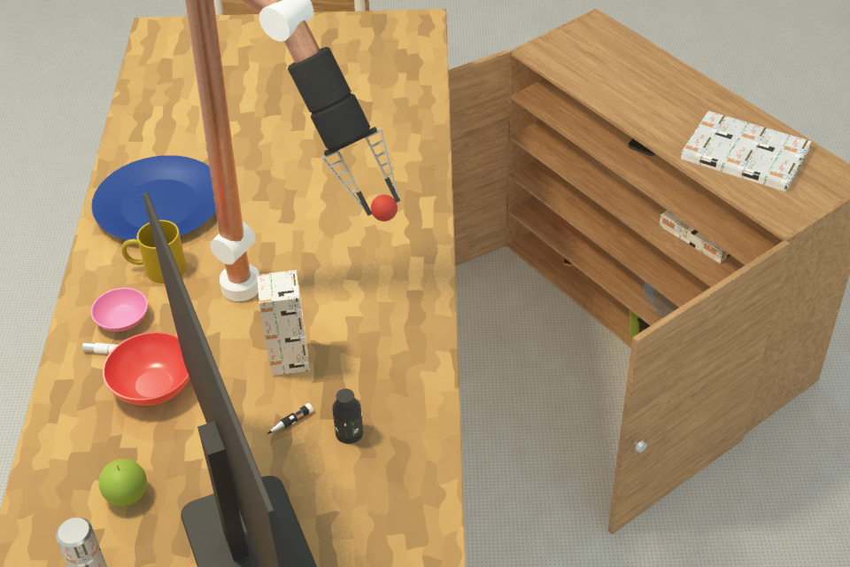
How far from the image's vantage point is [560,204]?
10.944 ft

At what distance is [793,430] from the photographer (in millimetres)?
3130

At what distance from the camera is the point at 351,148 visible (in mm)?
2695

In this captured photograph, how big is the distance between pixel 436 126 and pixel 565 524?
970 mm

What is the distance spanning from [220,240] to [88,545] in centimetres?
63.3

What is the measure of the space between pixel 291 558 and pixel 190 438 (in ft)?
1.020

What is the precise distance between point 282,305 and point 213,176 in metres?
0.258

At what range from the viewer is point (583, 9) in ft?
14.629

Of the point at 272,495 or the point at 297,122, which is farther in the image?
the point at 297,122

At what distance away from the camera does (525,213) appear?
3.508 meters

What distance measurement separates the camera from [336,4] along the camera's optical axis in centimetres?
328.6

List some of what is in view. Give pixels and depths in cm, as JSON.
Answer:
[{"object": "bowl", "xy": [146, 368], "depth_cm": 226.5}, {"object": "marker", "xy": [292, 417], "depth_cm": 216.4}]

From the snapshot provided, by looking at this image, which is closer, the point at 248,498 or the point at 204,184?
the point at 248,498

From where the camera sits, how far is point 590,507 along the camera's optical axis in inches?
117.60

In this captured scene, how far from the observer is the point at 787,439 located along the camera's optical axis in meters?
3.109

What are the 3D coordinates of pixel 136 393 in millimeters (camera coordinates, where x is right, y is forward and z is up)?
(-504, 2226, -193)

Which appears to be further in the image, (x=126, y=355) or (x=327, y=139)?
(x=126, y=355)

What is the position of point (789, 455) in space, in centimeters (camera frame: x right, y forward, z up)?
(88.0, 307.5, -41.6)
